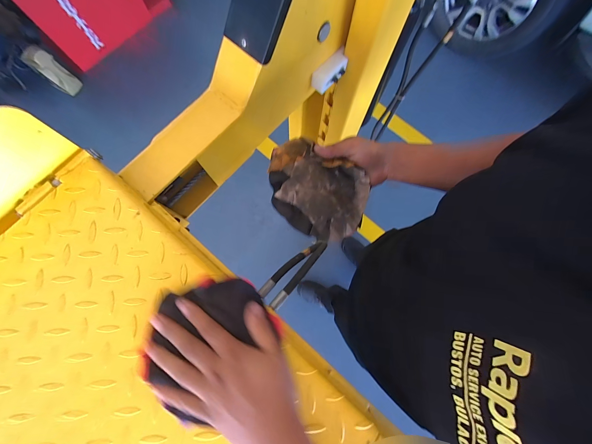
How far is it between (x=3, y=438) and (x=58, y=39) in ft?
6.953

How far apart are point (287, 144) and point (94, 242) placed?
290 mm

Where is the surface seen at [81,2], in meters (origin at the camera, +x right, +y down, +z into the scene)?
(-1.230, -1.265, 1.478)

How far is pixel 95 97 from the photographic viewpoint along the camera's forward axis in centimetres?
187.9

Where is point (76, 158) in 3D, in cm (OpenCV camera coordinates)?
(-30.7, -8.9, 36.0)

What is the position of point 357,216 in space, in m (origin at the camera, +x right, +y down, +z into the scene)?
(0.100, -0.010, 0.414)

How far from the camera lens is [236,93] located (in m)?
0.444

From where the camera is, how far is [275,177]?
14.73 inches

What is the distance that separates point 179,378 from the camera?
0.918 feet

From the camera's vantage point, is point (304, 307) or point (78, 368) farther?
point (304, 307)

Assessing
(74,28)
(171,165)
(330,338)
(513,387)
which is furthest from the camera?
(74,28)

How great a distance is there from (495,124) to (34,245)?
2337 mm

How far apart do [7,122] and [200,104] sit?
241 mm

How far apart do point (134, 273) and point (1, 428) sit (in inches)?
8.16

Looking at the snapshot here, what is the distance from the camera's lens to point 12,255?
12.97 inches

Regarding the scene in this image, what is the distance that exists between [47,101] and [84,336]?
228.9cm

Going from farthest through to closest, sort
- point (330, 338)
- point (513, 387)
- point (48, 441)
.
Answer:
point (330, 338)
point (48, 441)
point (513, 387)

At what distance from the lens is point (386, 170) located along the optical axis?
0.418 metres

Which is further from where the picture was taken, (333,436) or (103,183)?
(103,183)

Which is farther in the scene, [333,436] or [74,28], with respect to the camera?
[74,28]

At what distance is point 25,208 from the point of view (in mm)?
344

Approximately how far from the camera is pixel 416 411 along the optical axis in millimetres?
489

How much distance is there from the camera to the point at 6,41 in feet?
4.983
